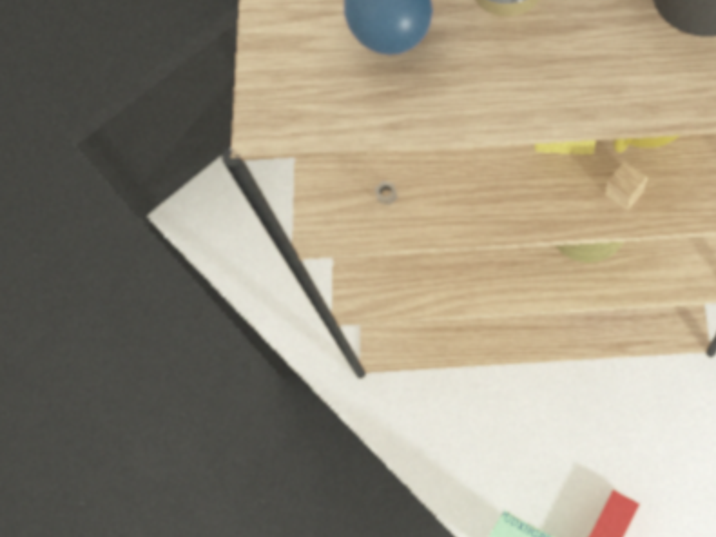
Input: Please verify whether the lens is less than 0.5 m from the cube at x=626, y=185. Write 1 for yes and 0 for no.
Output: 0
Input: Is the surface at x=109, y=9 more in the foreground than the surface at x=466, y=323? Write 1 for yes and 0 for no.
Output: 0
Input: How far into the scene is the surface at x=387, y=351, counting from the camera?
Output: About 1.22 m.
